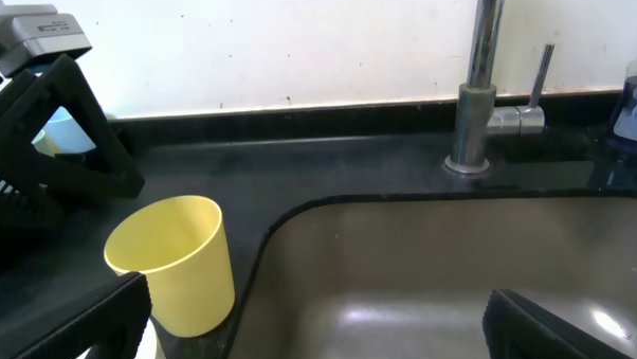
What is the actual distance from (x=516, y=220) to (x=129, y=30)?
0.52 m

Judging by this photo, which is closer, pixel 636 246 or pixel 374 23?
pixel 636 246

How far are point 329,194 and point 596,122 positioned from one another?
1.188 feet

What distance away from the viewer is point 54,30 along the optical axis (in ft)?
0.69

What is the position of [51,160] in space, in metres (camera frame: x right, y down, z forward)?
(-0.125, -0.009, 0.160)

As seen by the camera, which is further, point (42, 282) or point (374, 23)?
point (374, 23)

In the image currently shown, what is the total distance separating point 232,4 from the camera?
432 mm

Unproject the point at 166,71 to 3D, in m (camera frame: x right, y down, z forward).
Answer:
(-0.213, -0.151, 0.482)

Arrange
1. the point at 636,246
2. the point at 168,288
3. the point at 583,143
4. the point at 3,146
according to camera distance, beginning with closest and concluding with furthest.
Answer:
the point at 3,146
the point at 168,288
the point at 636,246
the point at 583,143

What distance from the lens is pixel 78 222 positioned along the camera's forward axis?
14.77 inches

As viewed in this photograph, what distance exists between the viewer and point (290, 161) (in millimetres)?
432

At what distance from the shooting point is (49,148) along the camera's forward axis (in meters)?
0.39

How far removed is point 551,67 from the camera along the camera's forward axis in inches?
17.19

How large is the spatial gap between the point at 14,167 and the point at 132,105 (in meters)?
0.41

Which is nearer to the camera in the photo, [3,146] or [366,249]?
[3,146]

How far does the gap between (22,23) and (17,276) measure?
0.806 ft

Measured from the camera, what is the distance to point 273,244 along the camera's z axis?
31.9 cm

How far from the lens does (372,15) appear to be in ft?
1.39

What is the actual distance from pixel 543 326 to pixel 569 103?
46.7 cm

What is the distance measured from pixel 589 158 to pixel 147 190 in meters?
0.51

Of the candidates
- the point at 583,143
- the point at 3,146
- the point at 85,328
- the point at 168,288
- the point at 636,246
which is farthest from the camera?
the point at 583,143

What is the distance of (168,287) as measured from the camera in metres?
0.20

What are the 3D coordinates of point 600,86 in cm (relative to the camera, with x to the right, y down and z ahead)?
(36.3, -12.0, 44.0)
